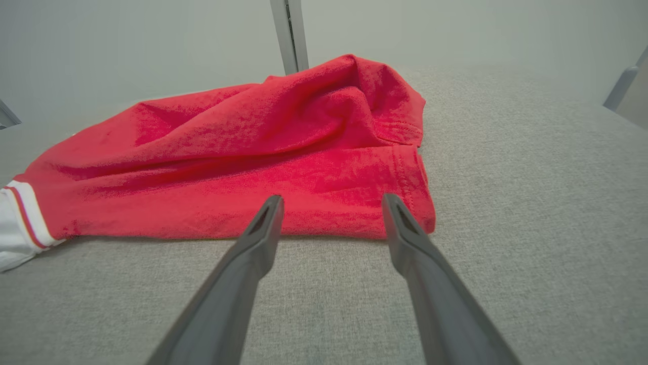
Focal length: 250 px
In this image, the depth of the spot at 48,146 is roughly 31.9 cm.
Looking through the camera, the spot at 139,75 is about 73.9 cm away.
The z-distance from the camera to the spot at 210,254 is 17.7 cm.
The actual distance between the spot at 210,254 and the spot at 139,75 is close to 82.8 cm.
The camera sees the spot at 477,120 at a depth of 26.7 cm.
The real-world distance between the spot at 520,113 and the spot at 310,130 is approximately 23.8 cm.
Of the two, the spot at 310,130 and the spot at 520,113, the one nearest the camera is the spot at 310,130.
